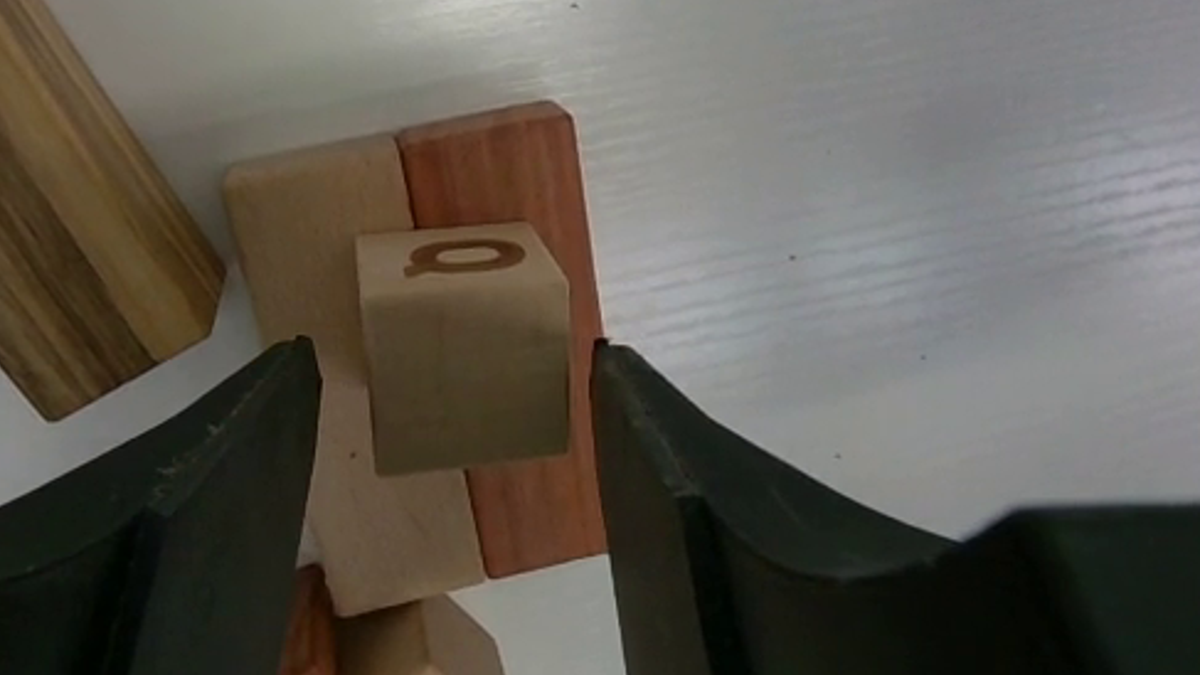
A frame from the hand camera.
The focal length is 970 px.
the tan cube at (464,304) est. width = 3 cm
